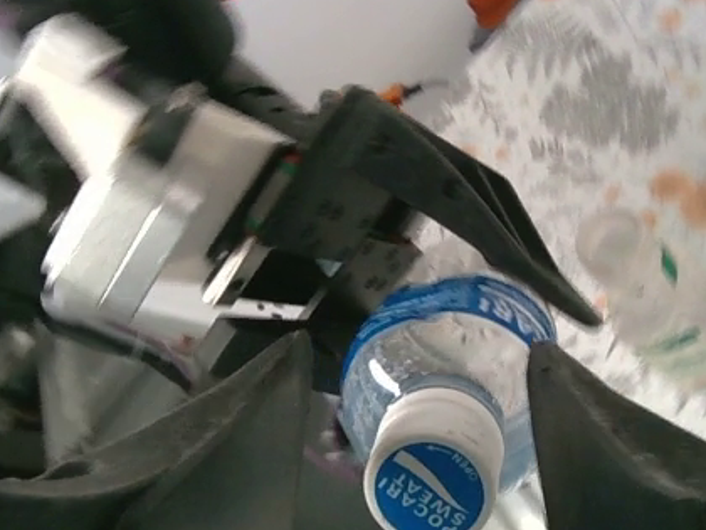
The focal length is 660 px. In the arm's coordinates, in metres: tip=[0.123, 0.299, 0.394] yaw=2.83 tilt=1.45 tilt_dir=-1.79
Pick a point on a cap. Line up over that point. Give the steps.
Cap: at (436, 487)
Spot straight below the gripper: (466, 380)
Error right in the image ≈ -0.001 m
Error up in the image ≈ -0.028 m
Image right, in the arm's axes = (cos(yaw), sin(yaw)) = (cos(2.83), sin(2.83)) = (-0.952, 0.307)
Image up, in the arm's axes = (-sin(yaw), cos(yaw)) = (-0.307, -0.952)
Move = error right * image right + error up * image up = -0.001 * (-0.952, 0.307) + (-0.028) * (-0.307, -0.952) = (0.010, 0.026) m
New position = tip + move = (0.123, 0.299) + (0.010, 0.026) = (0.133, 0.325) m
Distance to move = sqrt(0.010^2 + 0.026^2) = 0.028 m
Lined up before the move (within 0.02 m)? 0.028 >= 0.02, so no
